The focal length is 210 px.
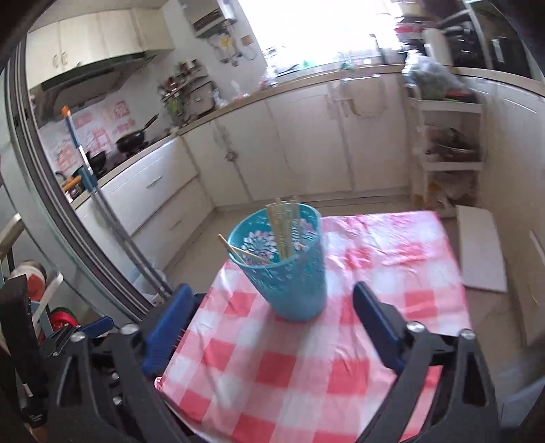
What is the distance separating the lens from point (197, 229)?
1517mm

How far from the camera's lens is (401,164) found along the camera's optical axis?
3.551 ft

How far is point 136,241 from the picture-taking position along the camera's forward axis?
3.323ft

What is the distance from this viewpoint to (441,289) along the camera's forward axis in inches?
9.55

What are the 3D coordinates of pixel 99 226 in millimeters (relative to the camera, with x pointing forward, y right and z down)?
(703, -782, -7)

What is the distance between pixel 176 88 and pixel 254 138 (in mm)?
1050

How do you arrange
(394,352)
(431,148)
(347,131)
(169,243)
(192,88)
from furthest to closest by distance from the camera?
1. (192,88)
2. (169,243)
3. (347,131)
4. (431,148)
5. (394,352)

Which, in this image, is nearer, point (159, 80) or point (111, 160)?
point (111, 160)

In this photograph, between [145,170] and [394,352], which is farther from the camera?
[145,170]

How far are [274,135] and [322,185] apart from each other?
46.4 cm

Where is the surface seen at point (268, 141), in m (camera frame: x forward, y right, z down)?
(1.259, -0.023, -0.555)

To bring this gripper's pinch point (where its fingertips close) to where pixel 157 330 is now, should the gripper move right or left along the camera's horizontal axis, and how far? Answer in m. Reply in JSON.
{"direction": "left", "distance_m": 0.049}

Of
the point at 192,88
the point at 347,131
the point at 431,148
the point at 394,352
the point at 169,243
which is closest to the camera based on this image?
the point at 394,352

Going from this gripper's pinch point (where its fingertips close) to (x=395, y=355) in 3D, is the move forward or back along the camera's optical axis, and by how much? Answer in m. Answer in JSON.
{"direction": "back", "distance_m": 0.066}

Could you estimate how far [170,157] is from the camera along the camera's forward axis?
129.0 cm

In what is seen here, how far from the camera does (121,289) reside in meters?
0.44

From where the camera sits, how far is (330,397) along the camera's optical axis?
0.19 m

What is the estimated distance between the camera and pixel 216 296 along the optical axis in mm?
399

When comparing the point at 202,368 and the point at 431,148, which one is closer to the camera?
the point at 202,368

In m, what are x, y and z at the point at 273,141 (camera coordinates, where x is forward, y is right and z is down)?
(1.251, 0.007, -0.549)

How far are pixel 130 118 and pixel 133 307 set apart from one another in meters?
1.72

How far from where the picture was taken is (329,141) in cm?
115.0

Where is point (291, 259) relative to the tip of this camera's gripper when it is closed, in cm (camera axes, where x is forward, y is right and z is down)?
(8.4, 1.8, -0.4)

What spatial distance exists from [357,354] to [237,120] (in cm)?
134.3

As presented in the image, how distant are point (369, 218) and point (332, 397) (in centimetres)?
36.6

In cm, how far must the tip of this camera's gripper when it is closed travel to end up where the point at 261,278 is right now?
11.0

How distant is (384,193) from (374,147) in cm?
29.9
